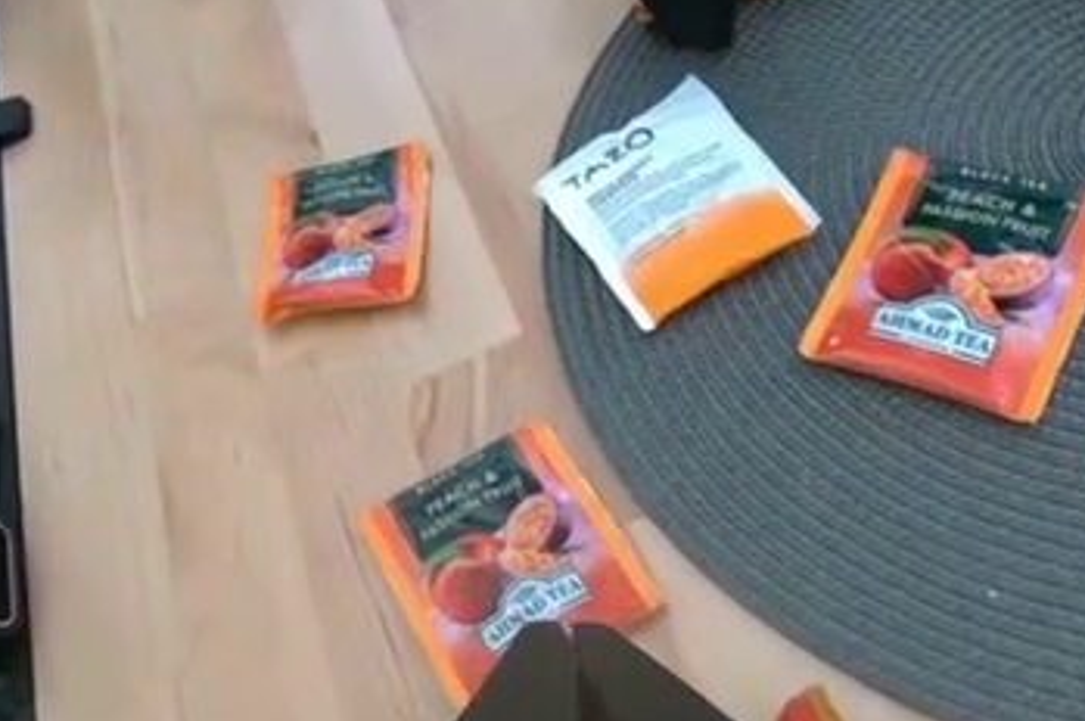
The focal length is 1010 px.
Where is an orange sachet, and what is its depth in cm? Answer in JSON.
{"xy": [505, 554], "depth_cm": 29.4}
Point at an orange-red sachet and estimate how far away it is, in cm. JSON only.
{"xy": [962, 287], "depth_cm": 28.0}
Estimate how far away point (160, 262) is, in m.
0.41
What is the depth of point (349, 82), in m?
0.42
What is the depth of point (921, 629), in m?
0.25
